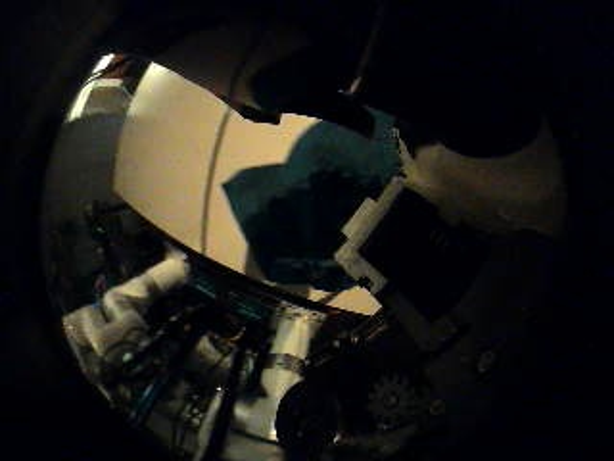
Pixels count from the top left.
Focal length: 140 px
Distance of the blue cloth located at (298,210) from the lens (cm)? approximately 22.0 cm
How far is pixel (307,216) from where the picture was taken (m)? approximately 0.212 m
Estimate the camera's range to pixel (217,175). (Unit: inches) approximately 10.5 in
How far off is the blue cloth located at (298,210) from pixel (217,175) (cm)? approximately 19.7 cm
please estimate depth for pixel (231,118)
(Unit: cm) approximately 23.3 cm
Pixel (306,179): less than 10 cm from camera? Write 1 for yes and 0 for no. 0
